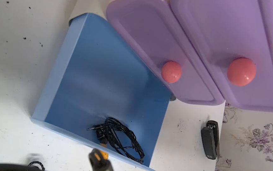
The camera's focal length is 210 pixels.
(1) Camera distance of pixel (21,78)?
Solution: 9.3 inches
(2) From the camera's viewpoint, is the blue drawer at (95,77) closer in than the pink knob at (241,71)?
Solution: no
(3) Distance of pixel (38,120) from the lens?
Solution: 8.6 inches
(4) What depth does the camera see pixel (176,170) at?
Solution: 19.6 inches
(5) Depth to pixel (153,147), please.
Solution: 13.5 inches
